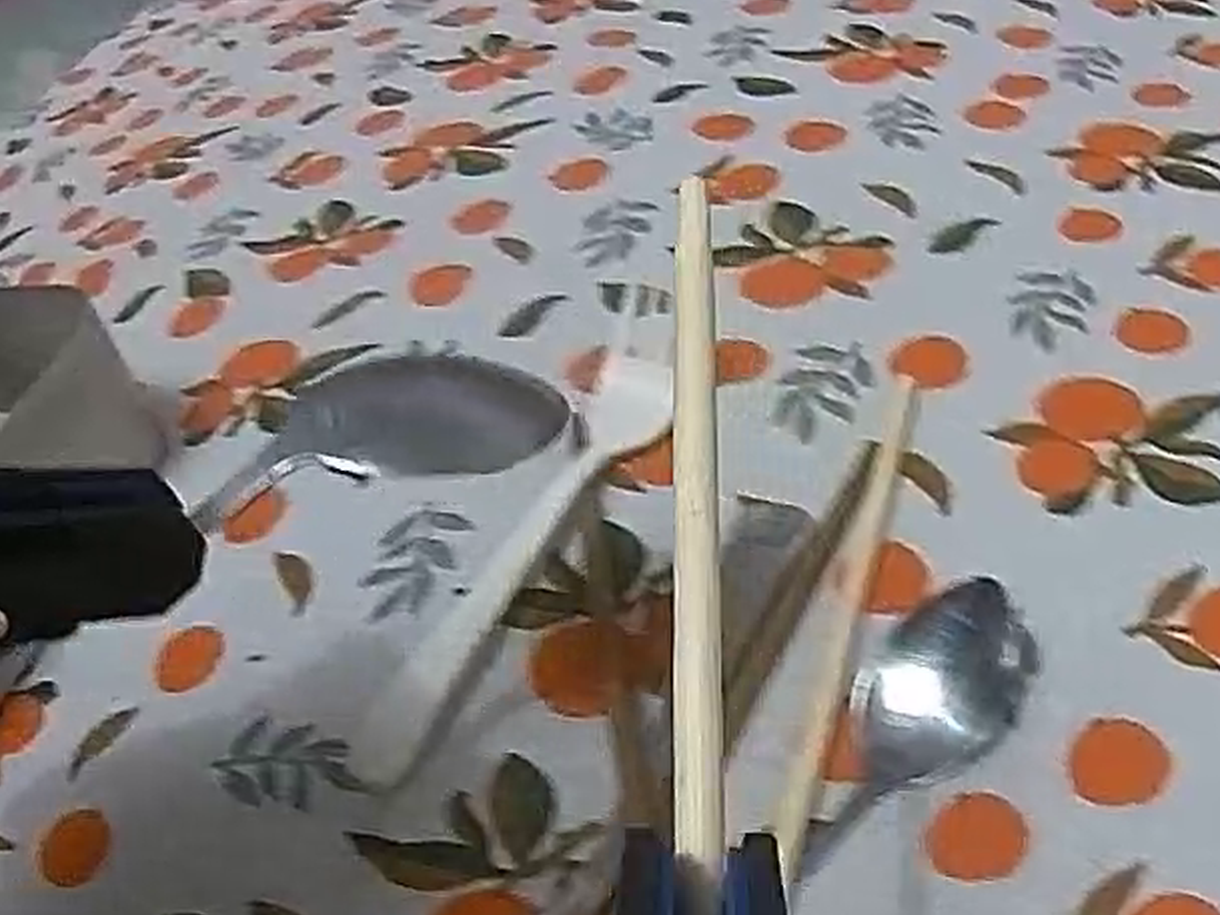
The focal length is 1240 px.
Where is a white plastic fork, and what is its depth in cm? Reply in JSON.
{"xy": [632, 389], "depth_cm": 32.2}
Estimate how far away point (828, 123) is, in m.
0.41
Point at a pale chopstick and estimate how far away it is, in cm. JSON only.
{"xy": [900, 407], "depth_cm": 30.2}
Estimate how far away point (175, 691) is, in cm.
28.4
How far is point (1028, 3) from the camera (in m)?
0.46
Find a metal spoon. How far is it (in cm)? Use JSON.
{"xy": [944, 687], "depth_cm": 23.6}
